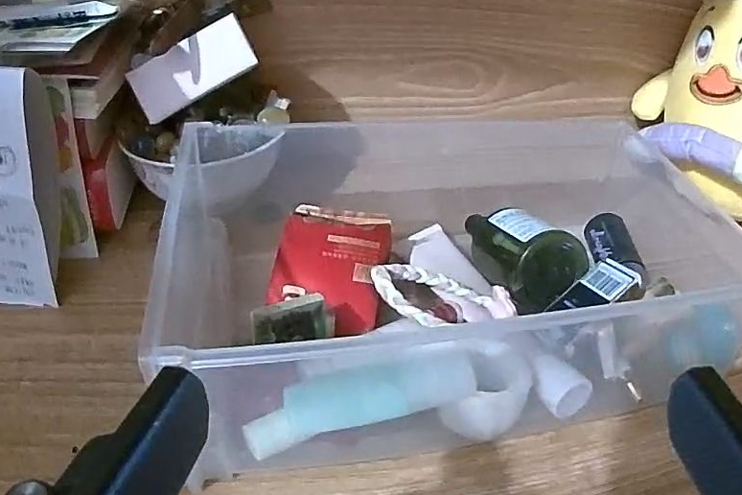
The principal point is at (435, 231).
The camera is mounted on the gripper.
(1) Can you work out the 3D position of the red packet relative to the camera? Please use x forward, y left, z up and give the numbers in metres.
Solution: 0.290, 0.054, -0.019
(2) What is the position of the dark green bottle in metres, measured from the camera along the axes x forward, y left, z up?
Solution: 0.273, -0.036, -0.018
